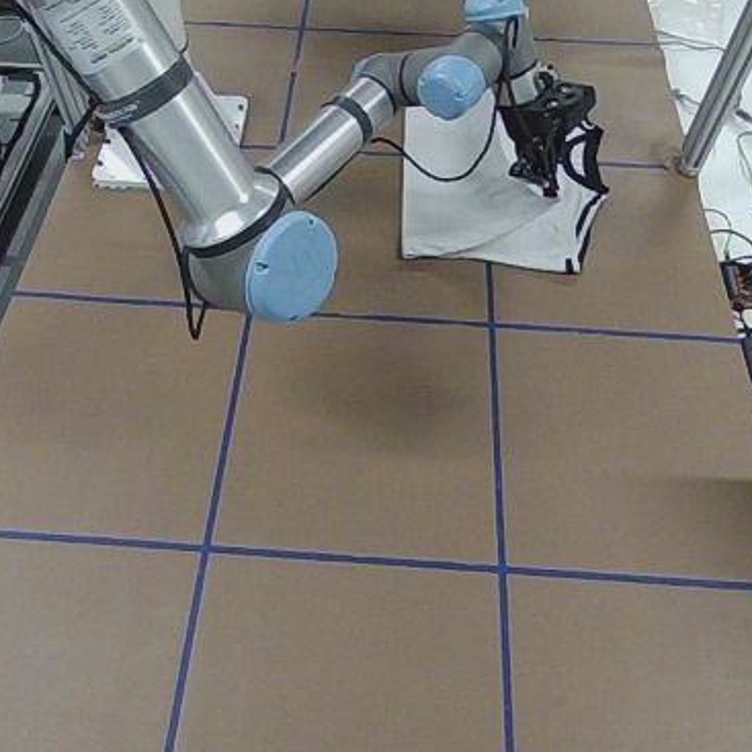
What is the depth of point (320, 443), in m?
1.116
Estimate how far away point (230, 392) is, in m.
1.164
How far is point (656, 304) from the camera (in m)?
1.266
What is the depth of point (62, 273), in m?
1.300
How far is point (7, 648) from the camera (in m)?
0.951
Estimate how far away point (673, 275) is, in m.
1.301
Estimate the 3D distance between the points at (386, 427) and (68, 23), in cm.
69.9
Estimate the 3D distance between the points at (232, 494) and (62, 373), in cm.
35.0
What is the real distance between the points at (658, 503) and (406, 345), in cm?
43.5
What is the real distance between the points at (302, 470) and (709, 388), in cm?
64.2
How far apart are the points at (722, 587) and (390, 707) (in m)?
0.464
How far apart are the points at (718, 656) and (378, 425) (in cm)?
53.0
